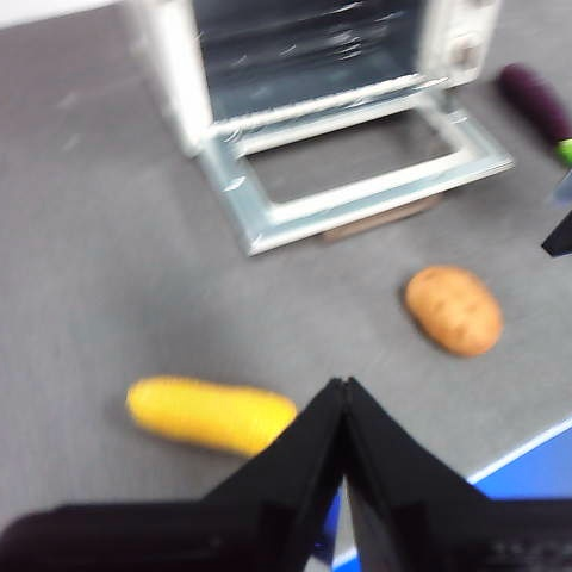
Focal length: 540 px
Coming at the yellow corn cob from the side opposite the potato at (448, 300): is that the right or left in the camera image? Left.
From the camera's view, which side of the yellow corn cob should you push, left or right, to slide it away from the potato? Right.
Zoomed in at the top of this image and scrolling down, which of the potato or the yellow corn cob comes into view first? The potato.
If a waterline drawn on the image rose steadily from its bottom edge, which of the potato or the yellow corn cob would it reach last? The potato.
